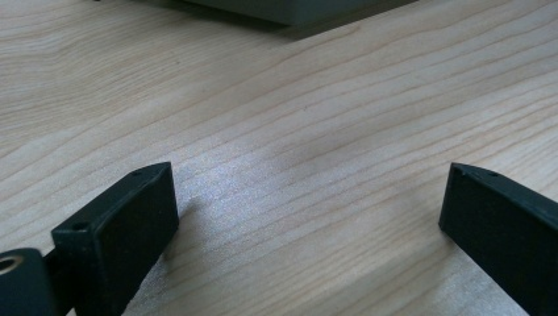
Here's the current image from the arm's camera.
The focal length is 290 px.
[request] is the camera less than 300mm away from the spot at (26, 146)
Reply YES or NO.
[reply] YES
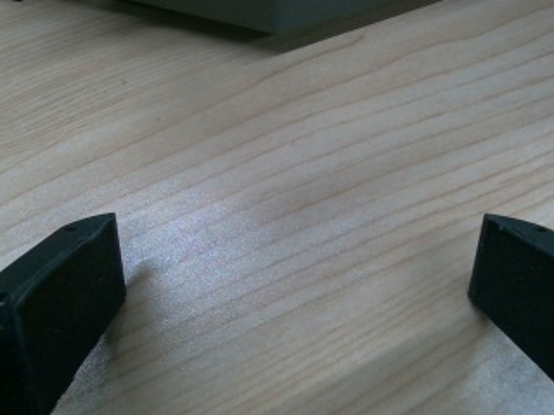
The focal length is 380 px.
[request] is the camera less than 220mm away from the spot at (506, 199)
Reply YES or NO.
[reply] YES
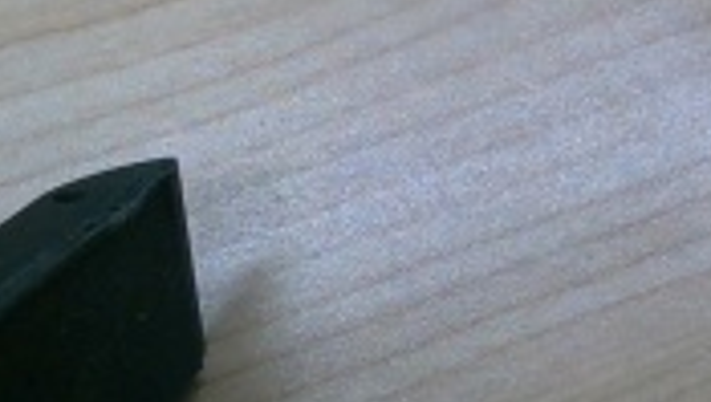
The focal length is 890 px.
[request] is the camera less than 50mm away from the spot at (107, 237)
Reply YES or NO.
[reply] NO
